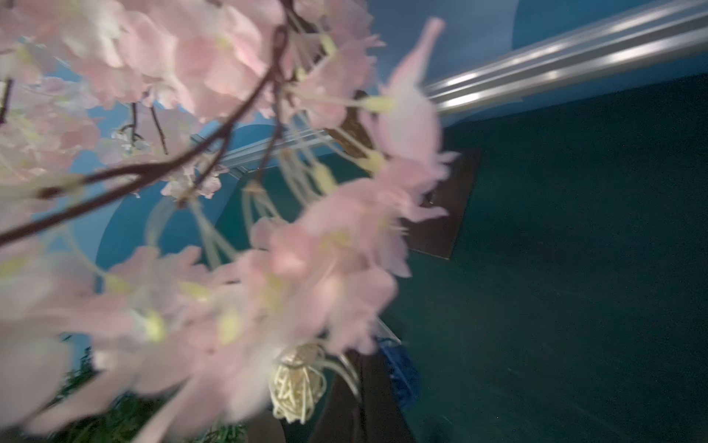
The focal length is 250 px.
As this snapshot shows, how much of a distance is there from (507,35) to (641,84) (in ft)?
0.44

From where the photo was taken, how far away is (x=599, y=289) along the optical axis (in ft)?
0.63

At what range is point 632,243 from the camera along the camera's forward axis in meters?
0.19

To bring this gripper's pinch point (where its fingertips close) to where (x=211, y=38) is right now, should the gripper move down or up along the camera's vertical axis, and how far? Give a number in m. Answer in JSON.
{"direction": "up", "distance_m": 0.115}

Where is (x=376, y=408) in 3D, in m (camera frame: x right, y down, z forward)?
(0.006, 0.045, 0.061)

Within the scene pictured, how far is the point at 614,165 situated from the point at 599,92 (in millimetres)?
88

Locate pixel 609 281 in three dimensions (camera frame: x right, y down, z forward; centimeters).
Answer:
(19.8, 5.2, 19.1)

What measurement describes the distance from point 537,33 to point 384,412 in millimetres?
342

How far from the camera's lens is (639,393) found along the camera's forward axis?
0.16 metres

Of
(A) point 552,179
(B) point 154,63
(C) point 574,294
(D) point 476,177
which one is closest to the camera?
(B) point 154,63

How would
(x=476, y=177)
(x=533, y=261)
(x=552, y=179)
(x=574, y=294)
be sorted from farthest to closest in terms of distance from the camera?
(x=476, y=177) > (x=552, y=179) > (x=533, y=261) > (x=574, y=294)

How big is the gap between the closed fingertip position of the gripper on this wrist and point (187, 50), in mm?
131

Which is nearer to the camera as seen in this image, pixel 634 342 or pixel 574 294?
pixel 634 342

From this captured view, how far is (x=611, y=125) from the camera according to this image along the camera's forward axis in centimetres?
24.1

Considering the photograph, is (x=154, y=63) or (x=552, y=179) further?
(x=552, y=179)

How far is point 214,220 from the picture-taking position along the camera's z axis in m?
0.75

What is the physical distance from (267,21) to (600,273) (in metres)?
0.28

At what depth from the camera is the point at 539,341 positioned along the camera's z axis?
0.652 ft

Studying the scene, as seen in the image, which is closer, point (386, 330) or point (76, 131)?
point (76, 131)

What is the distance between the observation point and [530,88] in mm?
262

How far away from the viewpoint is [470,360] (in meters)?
0.22

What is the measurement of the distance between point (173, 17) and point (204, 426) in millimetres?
131

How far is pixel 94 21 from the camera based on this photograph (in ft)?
0.36

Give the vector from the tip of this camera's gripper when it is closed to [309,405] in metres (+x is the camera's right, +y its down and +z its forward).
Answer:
(-0.020, 0.028, 0.012)

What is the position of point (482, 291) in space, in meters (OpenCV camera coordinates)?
(0.124, 0.072, 0.239)

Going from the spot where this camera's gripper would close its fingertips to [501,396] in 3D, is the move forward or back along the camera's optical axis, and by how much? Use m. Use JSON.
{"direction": "forward", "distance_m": 0.101}
